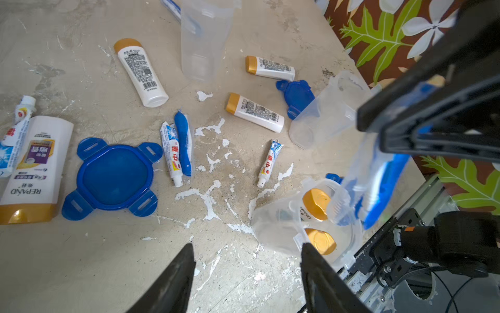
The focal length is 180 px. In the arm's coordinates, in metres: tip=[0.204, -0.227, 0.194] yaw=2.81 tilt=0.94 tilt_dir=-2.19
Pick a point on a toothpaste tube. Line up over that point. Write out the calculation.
Toothpaste tube: at (276, 146)
Spot straight below the gripper: (202, 244)
Error right in the picture ≈ 0.122 m
Error up in the picture ≈ 0.161 m
Picture right, in the arm's axes = (cos(yaw), sin(yaw)) = (cos(2.81), sin(2.81)) = (-0.946, 0.326)
Picture up, in the arm's axes = (-sin(yaw), cos(yaw)) = (-0.326, -0.946)
Move = error right × picture right + error up × picture up = 0.122 × (-0.946, 0.326) + 0.161 × (-0.326, -0.946) = (-0.168, -0.113) m
New position = tip + move = (0.204, -0.227) + (-0.168, -0.113) = (0.036, -0.340) m
Length of the move = √((-0.168)² + (-0.113)²) = 0.202 m
Lined up to begin with (within 0.02 m)? 0.202 ≥ 0.02, so no
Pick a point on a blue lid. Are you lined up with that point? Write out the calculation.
Blue lid: at (297, 92)
Spot straight below the gripper: (202, 244)
Error right in the picture ≈ 0.193 m
Error up in the picture ≈ 0.310 m
Picture right, in the arm's axes = (cos(yaw), sin(yaw)) = (cos(2.81), sin(2.81)) = (-0.946, 0.326)
Picture up, in the arm's axes = (-sin(yaw), cos(yaw)) = (-0.326, -0.946)
Move = error right × picture right + error up × picture up = 0.193 × (-0.946, 0.326) + 0.310 × (-0.326, -0.946) = (-0.284, -0.230) m
New position = tip + move = (0.204, -0.227) + (-0.284, -0.230) = (-0.080, -0.457) m
Length of the move = √((-0.284)² + (-0.230)²) = 0.365 m
Lined up (within 0.02 m)? 0.365 ≥ 0.02, so no
